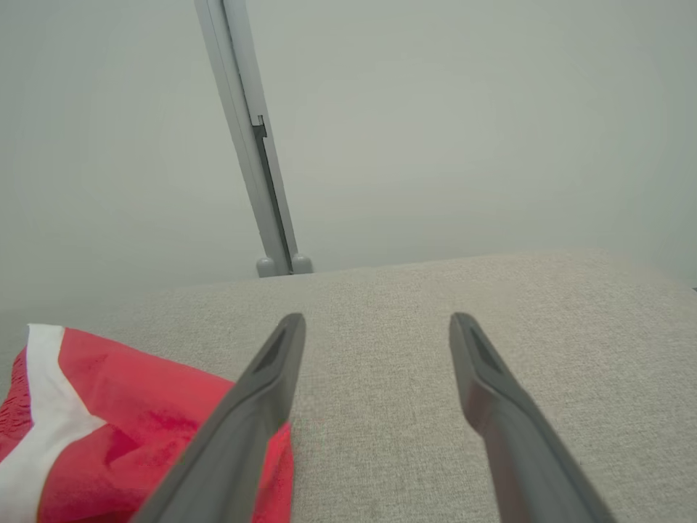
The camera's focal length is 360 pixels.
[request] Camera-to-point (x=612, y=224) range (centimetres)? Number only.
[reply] 70.4
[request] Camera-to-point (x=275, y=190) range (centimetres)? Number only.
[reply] 69.3
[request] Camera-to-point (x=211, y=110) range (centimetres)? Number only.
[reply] 62.6
